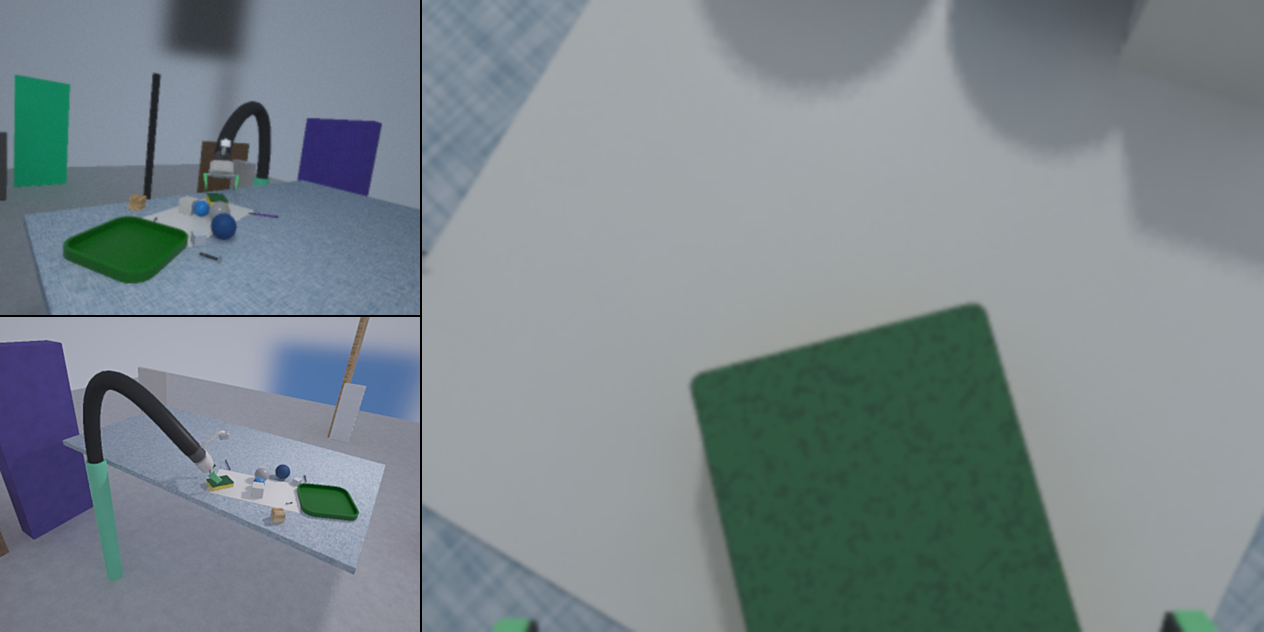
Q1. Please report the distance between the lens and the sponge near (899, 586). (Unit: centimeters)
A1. 18.0

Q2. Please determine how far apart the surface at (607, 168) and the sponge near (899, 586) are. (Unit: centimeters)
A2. 12.7

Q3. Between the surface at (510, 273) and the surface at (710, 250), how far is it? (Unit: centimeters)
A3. 5.0

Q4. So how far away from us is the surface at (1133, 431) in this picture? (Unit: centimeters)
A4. 21.3

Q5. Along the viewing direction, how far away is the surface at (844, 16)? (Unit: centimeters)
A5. 24.0

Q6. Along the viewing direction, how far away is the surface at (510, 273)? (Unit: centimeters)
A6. 22.3

